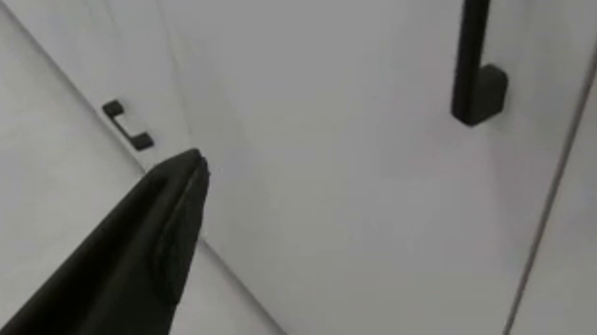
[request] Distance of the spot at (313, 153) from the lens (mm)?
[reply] approximately 460 mm
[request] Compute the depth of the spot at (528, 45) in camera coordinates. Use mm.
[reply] approximately 227 mm
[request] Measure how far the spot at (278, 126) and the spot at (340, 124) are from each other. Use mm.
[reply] approximately 104 mm
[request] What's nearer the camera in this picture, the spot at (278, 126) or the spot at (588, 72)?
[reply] the spot at (588, 72)
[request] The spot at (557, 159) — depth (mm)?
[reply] approximately 242 mm
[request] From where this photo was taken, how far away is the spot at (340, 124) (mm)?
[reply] approximately 398 mm
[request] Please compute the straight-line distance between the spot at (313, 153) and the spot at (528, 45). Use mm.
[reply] approximately 247 mm
